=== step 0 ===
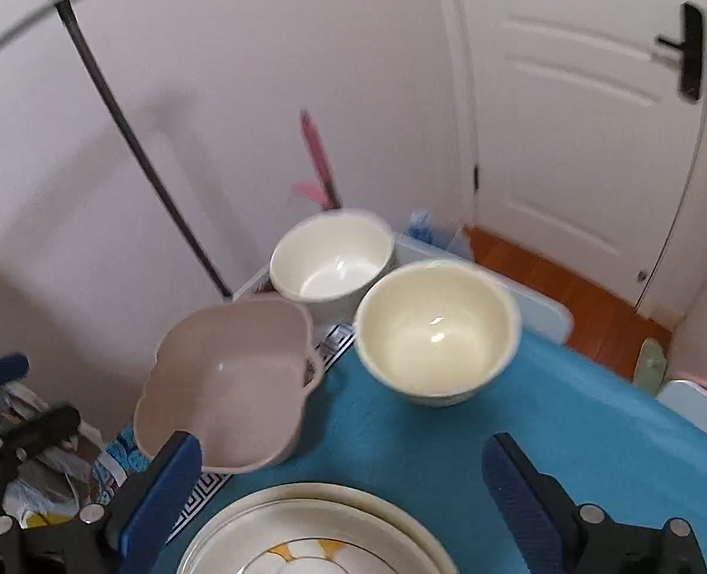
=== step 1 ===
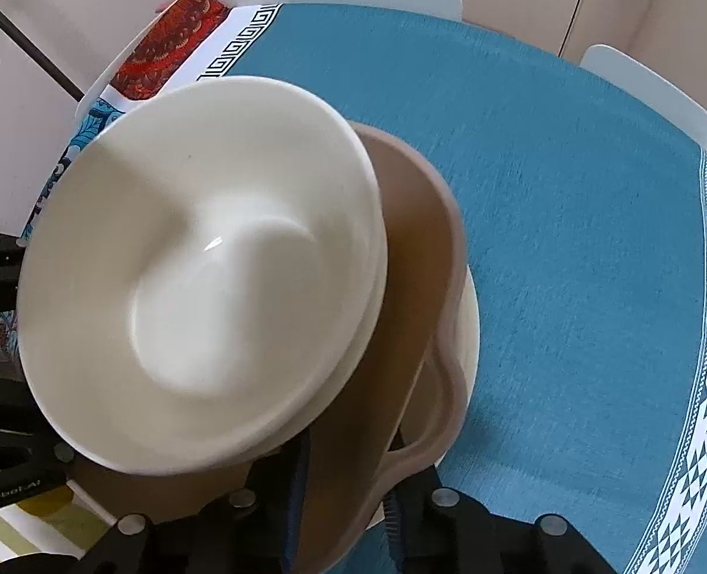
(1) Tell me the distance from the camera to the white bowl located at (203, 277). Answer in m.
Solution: 0.136 m.
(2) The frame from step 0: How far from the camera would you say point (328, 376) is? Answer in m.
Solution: 0.304 m.
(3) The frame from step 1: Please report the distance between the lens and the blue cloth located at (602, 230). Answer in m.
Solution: 0.170 m.
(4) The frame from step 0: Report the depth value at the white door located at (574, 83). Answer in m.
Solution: 0.767 m.
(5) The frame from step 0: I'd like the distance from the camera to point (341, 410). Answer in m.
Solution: 0.279 m.
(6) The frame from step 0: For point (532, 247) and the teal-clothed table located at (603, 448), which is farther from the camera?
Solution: Point (532, 247).
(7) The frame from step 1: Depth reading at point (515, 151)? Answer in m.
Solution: 0.190 m.
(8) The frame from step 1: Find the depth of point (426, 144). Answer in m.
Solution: 0.196 m.
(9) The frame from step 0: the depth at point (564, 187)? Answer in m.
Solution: 1.025 m.
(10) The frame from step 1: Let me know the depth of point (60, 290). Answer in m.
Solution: 0.103 m.
